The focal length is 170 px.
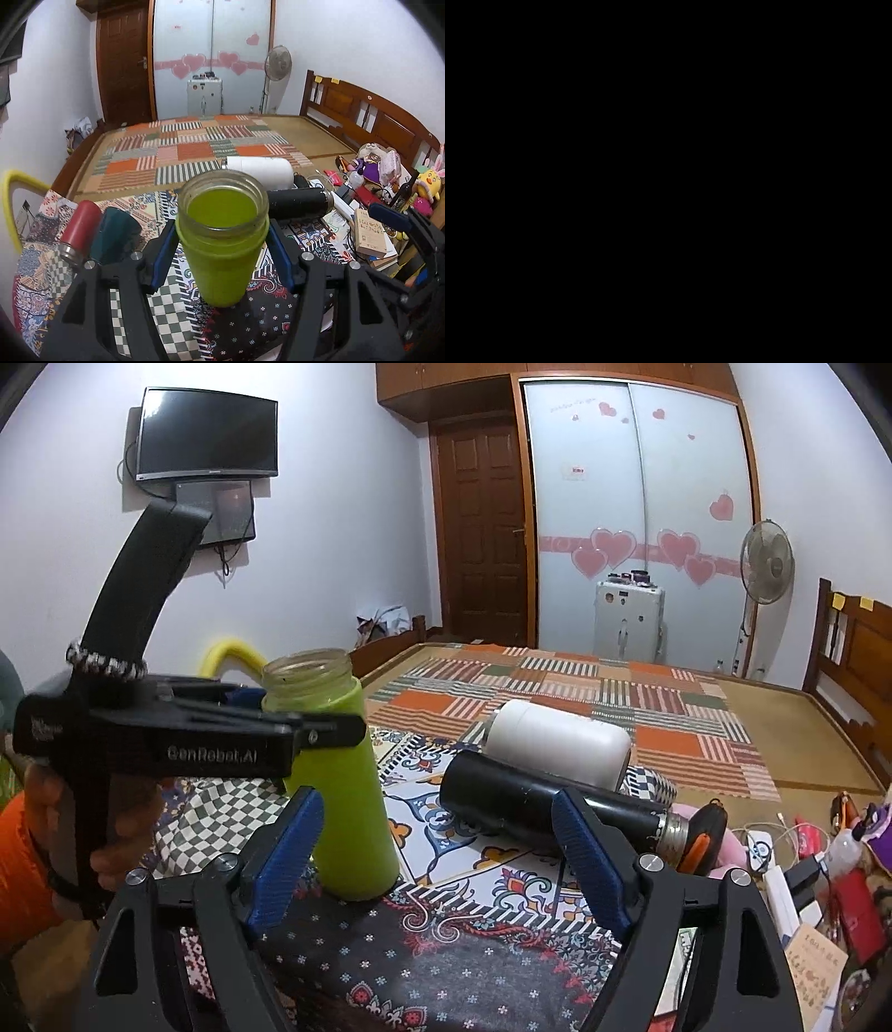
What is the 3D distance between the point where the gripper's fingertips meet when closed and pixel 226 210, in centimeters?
2.0

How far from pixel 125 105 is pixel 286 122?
7.701 feet

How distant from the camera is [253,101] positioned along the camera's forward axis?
7.125 ft

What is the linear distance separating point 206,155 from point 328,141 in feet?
3.132

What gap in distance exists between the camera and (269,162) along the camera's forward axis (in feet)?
1.028

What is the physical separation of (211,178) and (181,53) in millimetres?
2098

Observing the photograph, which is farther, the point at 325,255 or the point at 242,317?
the point at 325,255

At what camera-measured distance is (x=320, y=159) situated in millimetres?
880

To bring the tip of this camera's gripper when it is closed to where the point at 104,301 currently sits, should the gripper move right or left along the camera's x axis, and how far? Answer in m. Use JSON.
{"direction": "left", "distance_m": 0.053}

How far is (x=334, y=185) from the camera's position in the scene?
0.691 metres

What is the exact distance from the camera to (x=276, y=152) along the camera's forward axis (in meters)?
0.902

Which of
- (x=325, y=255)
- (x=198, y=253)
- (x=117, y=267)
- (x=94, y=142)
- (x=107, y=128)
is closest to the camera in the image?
(x=117, y=267)

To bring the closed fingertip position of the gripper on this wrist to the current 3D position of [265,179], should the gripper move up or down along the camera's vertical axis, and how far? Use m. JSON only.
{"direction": "up", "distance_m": 0.034}

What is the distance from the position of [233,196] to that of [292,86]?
2.028 meters

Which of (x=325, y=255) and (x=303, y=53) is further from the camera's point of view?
(x=303, y=53)

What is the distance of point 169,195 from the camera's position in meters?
0.355

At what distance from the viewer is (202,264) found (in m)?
0.093

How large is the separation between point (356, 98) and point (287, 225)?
4.272 feet

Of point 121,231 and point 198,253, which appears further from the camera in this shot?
point 121,231

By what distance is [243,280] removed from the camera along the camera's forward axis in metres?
0.117

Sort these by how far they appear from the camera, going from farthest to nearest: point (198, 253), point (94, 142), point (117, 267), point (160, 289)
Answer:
point (94, 142) → point (160, 289) → point (198, 253) → point (117, 267)

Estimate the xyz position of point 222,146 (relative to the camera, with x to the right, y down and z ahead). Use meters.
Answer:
(-0.004, -0.176, 0.921)

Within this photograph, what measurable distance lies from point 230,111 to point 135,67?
1610mm

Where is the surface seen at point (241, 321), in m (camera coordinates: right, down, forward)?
(0.025, 0.184, 0.161)

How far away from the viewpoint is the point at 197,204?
0.105 meters

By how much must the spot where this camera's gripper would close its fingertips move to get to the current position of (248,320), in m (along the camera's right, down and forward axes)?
(0.033, 0.148, 0.032)

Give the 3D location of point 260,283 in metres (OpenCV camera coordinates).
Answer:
(0.053, 0.150, 0.208)
